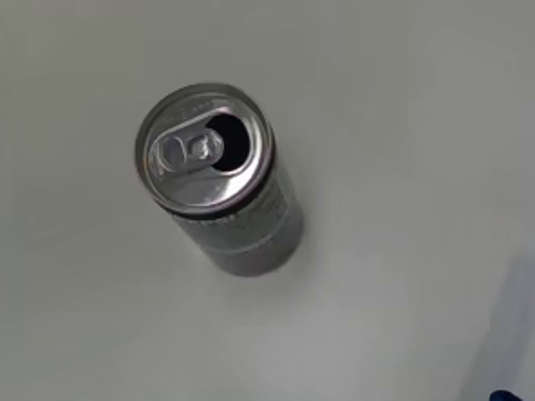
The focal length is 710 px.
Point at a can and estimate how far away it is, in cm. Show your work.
Location: (215, 179)
Edges: (169, 213), (276, 149)
Span in pixels = √((276 - 169)² + (213 - 149)²) = 125 px
Physical span ≈ 4.5 cm
Depth = focal length × physical span / span in pixels = 710 × 4.5 / 125 = 25.6 cm
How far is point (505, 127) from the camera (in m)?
0.343
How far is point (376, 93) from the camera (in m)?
0.363
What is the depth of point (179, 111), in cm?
26.7
